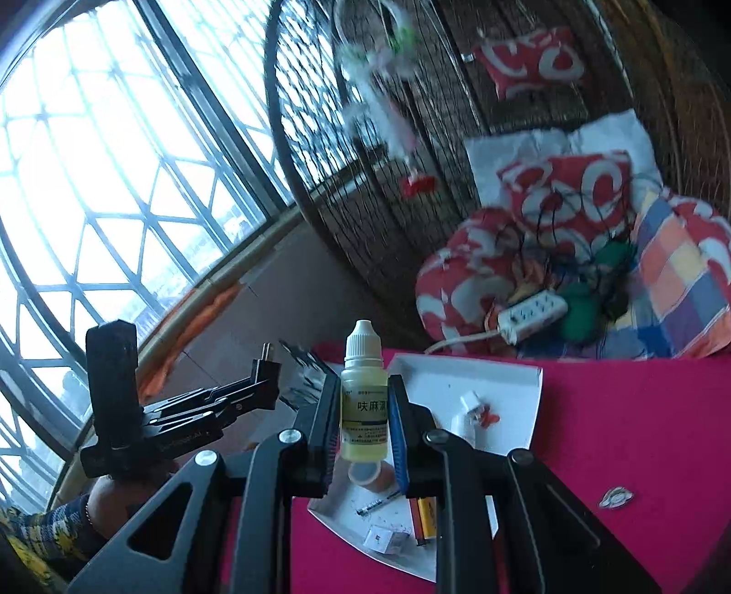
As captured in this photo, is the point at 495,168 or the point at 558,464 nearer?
the point at 558,464

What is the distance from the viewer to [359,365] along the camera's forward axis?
115 mm

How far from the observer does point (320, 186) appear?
513 mm

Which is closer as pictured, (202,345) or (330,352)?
(202,345)

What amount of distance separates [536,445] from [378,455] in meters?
0.302

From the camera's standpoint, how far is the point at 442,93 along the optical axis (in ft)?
1.983

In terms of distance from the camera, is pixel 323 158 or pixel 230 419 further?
pixel 323 158

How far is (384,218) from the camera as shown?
0.619 m

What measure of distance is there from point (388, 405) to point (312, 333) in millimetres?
583

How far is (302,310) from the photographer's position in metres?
0.654

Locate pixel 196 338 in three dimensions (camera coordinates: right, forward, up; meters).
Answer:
(-0.326, 0.475, -0.059)

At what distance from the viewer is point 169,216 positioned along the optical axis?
58.7cm

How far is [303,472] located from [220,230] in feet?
2.598

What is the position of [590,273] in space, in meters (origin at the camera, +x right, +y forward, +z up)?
(0.449, 0.420, 0.067)

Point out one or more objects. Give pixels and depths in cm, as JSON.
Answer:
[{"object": "dropper bottle", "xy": [362, 392], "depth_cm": 10.8}]

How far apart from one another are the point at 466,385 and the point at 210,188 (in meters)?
0.802

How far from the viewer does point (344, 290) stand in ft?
2.454

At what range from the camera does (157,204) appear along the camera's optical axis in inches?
21.96
